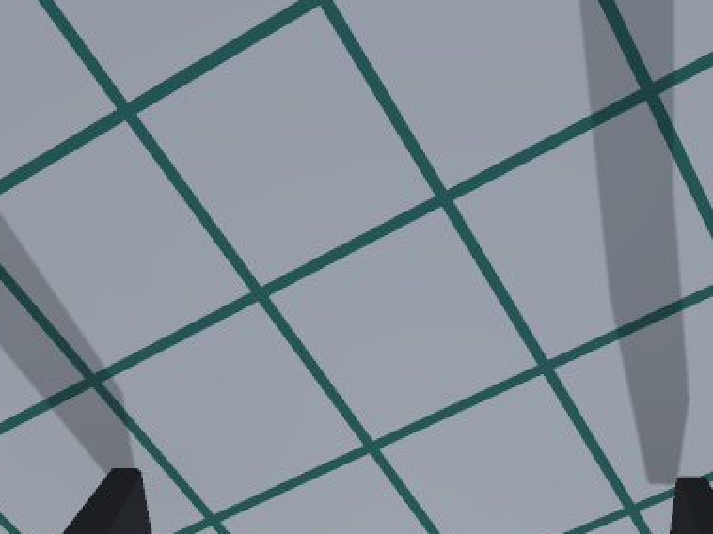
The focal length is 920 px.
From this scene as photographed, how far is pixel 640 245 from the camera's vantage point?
0.398 feet

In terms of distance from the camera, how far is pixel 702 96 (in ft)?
0.367

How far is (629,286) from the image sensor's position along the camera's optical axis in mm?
124

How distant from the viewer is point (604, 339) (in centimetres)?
12.8

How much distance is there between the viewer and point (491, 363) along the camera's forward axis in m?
0.132

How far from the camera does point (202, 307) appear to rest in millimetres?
134

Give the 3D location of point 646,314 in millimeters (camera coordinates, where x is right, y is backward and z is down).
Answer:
(41, -126, 7)

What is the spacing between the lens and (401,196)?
0.123m

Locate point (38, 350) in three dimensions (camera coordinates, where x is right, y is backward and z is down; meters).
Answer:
(-0.046, -0.140, 0.012)

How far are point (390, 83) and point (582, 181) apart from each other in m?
0.028

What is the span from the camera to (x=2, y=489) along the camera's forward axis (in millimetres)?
152

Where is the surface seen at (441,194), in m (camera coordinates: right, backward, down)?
(0.011, -0.122, -0.010)

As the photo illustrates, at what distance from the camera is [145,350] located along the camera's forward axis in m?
0.138
